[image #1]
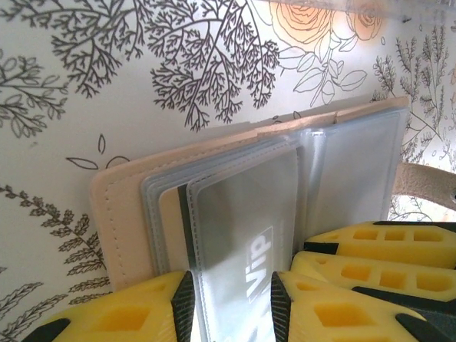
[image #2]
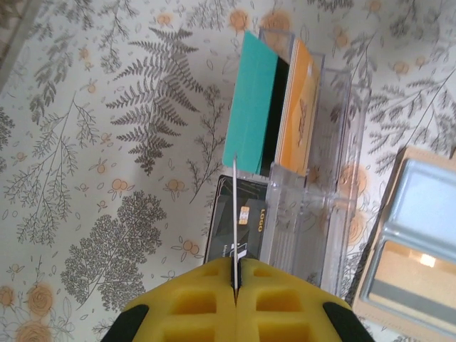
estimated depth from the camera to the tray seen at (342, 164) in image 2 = 10.3 inches
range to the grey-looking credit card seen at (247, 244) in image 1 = 4.3 inches
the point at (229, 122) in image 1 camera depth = 4.0 inches
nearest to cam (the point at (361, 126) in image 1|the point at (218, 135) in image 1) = the point at (218, 135) in image 1
